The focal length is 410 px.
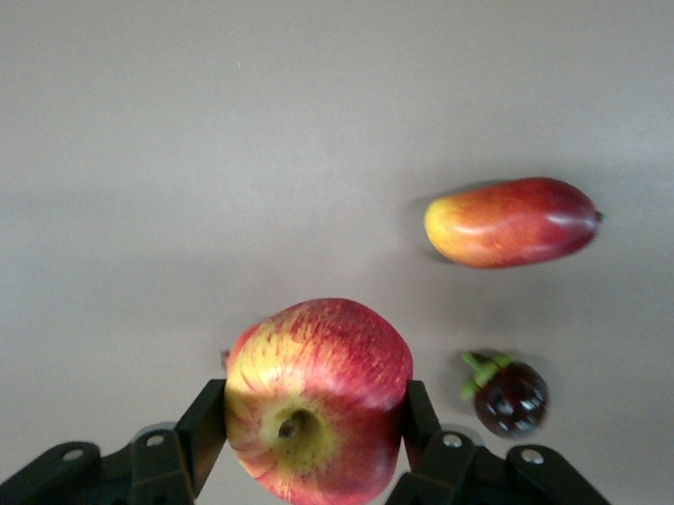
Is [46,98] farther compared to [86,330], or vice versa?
[86,330]

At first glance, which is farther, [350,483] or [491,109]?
[491,109]

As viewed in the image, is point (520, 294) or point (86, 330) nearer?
point (520, 294)

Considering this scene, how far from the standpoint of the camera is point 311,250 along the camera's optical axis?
36.9 centimetres

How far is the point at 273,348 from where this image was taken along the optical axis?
0.140m

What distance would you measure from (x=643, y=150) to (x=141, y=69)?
42.5cm

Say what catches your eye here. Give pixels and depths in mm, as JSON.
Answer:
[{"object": "streaked red-and-yellow apple", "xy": [328, 359], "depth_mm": 135}]

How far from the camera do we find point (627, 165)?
0.316 m

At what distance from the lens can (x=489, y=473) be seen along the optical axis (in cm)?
10.5

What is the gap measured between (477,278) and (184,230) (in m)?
0.271

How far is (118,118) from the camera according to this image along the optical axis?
376mm

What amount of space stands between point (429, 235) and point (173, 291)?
252 mm

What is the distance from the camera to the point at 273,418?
0.139 metres

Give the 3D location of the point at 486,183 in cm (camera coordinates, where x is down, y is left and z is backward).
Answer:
(-6.0, -12.0, -33.5)

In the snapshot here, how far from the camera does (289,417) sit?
0.460 feet

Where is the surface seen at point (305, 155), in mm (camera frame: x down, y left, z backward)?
(-88, 30, -354)

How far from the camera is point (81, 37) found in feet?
1.206

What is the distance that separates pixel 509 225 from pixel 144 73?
33.7 centimetres
